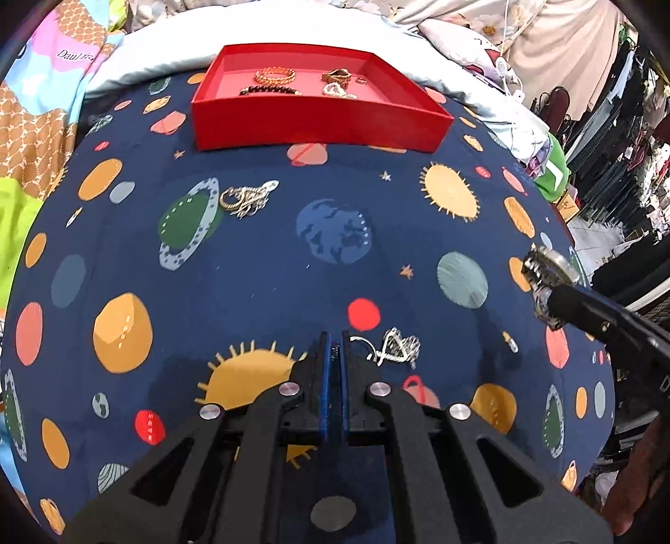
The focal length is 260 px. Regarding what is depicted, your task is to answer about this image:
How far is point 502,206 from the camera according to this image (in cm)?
24.1

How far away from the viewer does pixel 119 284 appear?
0.12 m

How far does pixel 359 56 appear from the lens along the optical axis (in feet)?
1.01

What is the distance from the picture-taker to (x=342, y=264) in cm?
16.0

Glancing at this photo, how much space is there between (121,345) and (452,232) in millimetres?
249

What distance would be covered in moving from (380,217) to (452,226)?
0.07 m

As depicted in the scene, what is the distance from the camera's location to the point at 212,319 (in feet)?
0.41

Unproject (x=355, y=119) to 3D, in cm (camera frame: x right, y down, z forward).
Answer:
(1.8, -13.2, 19.3)

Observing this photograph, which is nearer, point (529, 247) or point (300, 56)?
point (529, 247)

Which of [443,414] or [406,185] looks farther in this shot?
[406,185]

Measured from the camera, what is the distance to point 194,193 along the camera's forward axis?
6.33 inches

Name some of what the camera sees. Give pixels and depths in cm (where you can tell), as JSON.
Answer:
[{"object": "silver filigree earring", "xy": [396, 350], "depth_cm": 14.1}, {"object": "watch", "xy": [547, 268], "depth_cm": 10.8}, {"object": "red tray", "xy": [318, 126], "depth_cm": 19.3}, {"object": "dark bead bracelet", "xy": [268, 89]}]

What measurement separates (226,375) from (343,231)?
0.12m

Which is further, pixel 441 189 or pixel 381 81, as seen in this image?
pixel 381 81

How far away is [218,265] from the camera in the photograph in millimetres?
141

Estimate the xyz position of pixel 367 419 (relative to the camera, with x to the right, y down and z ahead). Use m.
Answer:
(0.010, 0.045, 0.068)

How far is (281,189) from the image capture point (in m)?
0.18

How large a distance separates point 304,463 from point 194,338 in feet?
0.28
